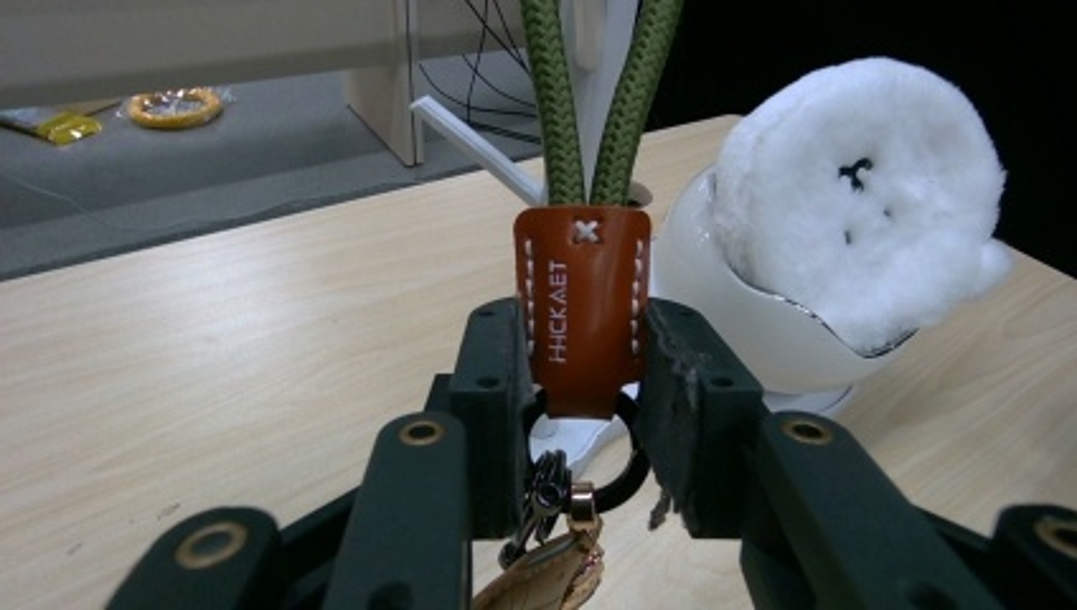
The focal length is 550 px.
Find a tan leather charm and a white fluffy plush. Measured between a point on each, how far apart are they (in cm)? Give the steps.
Tan leather charm: pixel (580, 242), depth ≈ 8.5 cm
White fluffy plush: pixel (862, 176), depth ≈ 25.4 cm
Gap across the image ≈ 15.2 cm
Depth gap = 25.4 - 8.5 = 16.9 cm
Total distance = √(gap across the image² + depth gap²) = √(15.2² + 16.9²) = 22.7 cm
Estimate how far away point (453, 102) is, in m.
2.029
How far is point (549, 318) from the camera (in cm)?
8.8
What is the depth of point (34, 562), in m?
0.214
